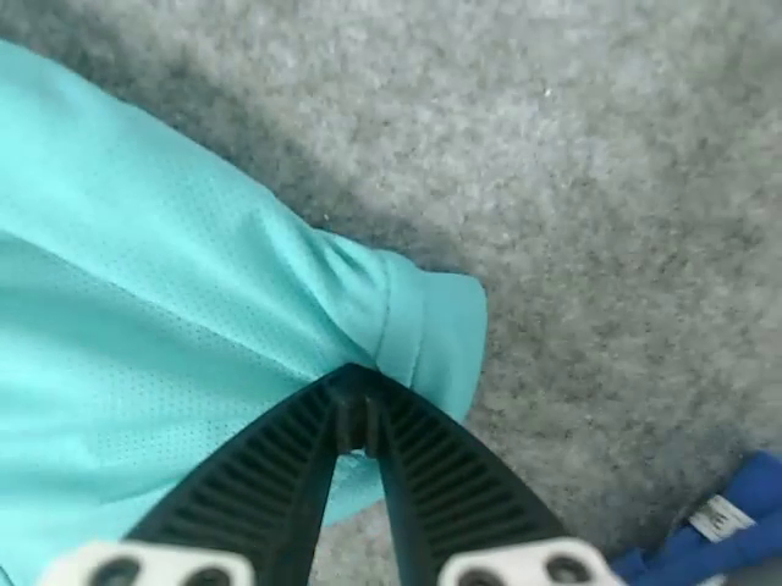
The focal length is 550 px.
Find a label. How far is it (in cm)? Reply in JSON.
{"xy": [721, 517], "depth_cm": 13.4}
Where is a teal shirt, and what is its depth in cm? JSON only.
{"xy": [185, 318], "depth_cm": 11.5}
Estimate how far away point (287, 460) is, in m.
0.10
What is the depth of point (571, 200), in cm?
11.6
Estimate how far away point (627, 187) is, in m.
0.12
